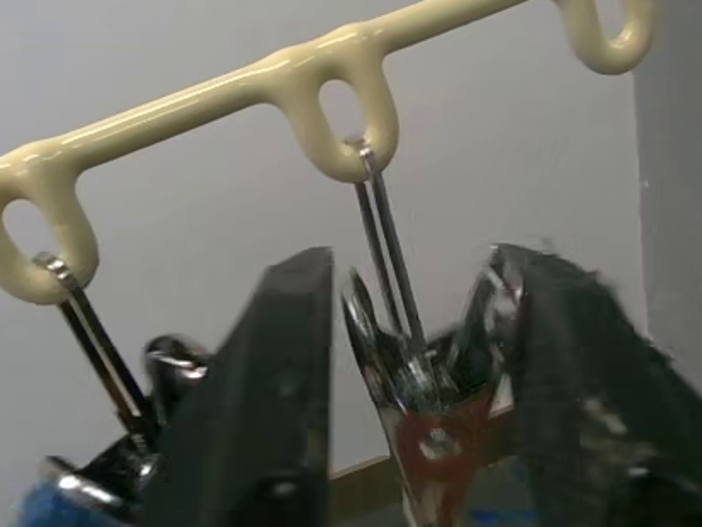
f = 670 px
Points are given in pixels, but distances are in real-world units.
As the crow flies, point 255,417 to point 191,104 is 6 centimeters.
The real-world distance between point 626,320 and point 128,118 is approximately 8 centimeters.
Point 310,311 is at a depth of 8 centimeters.
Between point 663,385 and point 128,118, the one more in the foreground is point 663,385.
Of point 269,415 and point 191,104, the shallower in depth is point 269,415.
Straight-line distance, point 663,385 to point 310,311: 4 centimeters.
